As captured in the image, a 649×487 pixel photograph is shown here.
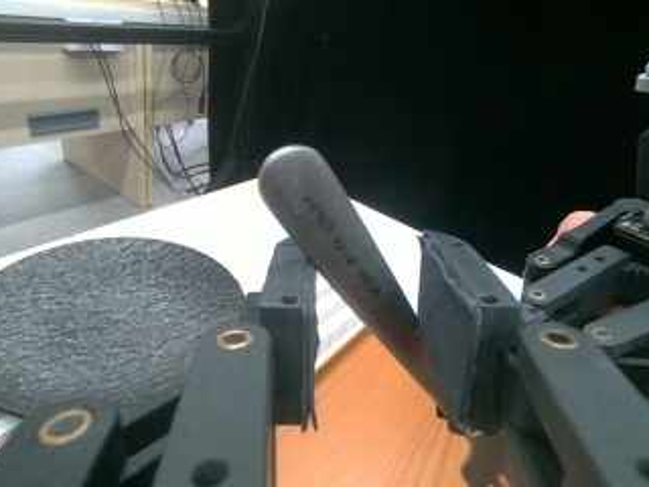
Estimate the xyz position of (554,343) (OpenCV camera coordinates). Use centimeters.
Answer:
(3.5, 1.5, 6.7)

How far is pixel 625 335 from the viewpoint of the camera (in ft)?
0.41

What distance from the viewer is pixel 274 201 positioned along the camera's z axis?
0.09 m

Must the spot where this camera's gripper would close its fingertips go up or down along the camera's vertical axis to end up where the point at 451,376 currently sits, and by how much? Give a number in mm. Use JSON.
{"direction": "down", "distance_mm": 23}

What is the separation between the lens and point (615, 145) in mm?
981

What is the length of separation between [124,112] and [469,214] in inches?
46.45

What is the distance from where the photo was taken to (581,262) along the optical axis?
0.16m

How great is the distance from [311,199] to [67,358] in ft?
0.98

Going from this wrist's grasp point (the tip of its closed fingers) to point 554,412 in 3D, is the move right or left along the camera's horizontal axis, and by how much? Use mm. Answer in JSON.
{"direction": "right", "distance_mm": 20}

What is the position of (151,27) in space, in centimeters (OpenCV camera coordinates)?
(-44.0, -54.8, 110.6)

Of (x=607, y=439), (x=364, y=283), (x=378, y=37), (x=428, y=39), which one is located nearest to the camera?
(x=607, y=439)

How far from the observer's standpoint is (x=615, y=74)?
0.95 metres

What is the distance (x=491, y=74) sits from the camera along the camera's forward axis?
1118 mm

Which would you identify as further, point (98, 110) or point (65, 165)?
point (65, 165)

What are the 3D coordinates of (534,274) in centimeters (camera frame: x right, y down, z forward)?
(7.8, 1.2, 16.3)

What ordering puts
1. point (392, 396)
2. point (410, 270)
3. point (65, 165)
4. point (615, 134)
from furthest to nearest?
point (65, 165), point (615, 134), point (410, 270), point (392, 396)

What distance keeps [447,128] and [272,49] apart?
62.1 centimetres

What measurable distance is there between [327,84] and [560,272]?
144.1 centimetres

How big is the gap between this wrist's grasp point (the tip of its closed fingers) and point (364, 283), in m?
0.02

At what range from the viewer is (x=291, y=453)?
0.29m

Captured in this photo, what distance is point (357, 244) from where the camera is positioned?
0.306ft

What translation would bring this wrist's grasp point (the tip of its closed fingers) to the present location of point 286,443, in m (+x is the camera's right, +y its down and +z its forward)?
(-0.035, 0.127, 0.182)

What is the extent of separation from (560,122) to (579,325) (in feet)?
3.43

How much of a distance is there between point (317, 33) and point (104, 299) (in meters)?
1.33

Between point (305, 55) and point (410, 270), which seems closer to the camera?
point (410, 270)

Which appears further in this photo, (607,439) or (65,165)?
(65,165)

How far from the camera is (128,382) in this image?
11.82 inches
